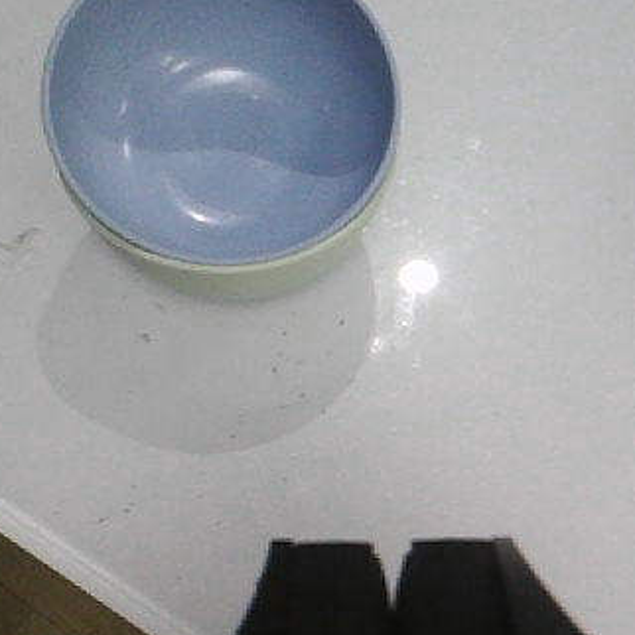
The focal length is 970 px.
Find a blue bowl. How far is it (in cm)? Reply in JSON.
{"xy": [219, 97], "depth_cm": 42.1}
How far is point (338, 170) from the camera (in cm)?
40.9
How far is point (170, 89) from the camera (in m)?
0.41
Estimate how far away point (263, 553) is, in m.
0.37
